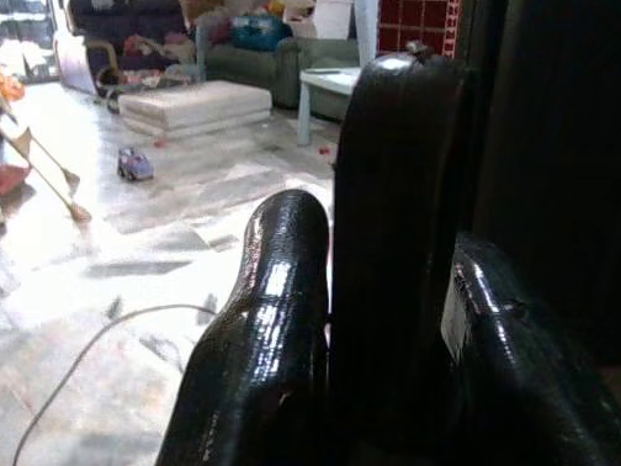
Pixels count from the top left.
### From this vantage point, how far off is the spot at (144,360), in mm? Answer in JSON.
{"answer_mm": 1351}

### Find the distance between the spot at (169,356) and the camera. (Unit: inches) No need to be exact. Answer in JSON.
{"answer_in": 54}

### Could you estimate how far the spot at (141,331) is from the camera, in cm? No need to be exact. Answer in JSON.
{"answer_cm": 145}

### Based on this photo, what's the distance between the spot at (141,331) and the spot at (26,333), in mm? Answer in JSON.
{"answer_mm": 309}

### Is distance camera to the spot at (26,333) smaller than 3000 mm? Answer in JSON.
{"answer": true}

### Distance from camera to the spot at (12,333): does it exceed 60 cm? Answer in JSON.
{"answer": true}

